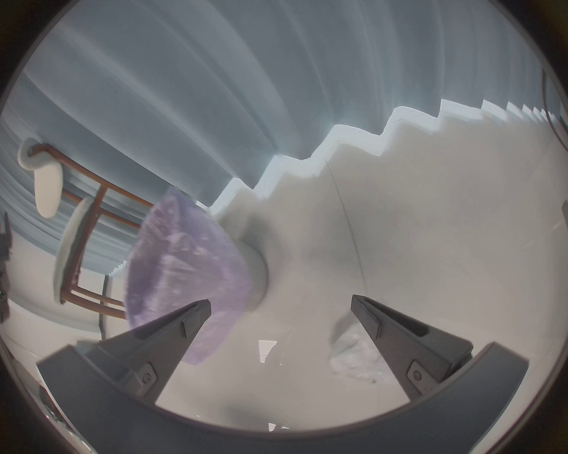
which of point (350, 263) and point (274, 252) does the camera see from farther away point (274, 252)
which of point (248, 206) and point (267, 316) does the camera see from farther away point (248, 206)
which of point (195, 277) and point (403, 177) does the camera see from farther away point (403, 177)
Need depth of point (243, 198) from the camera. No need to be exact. around 0.50 m
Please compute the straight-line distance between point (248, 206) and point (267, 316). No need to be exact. around 0.32 m
